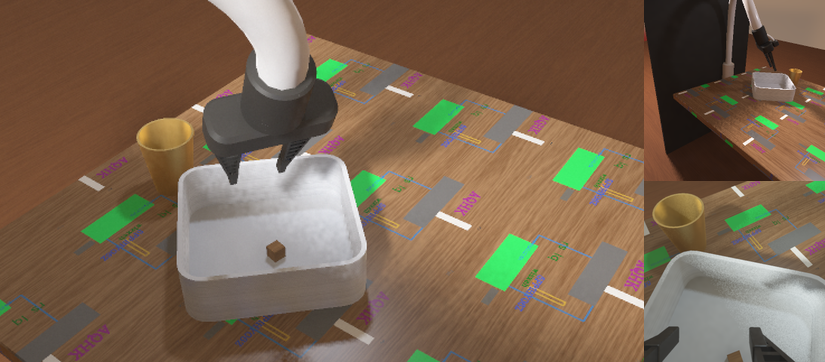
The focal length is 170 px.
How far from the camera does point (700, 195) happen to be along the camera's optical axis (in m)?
1.372

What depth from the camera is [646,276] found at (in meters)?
0.306

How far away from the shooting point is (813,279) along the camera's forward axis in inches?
8.58

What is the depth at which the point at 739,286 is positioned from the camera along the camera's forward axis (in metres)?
0.288

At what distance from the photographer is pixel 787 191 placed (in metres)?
0.417

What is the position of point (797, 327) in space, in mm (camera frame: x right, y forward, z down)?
(94, 250, 84)

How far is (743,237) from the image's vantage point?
34.6 cm

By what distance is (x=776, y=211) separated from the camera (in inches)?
15.06

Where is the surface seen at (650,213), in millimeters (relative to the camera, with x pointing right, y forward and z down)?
(-636, 1284, -442)

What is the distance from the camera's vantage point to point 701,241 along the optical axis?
0.980ft

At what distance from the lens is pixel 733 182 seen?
4.747 ft

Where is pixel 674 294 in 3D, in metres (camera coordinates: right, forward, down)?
(-0.091, 0.259, 0.036)
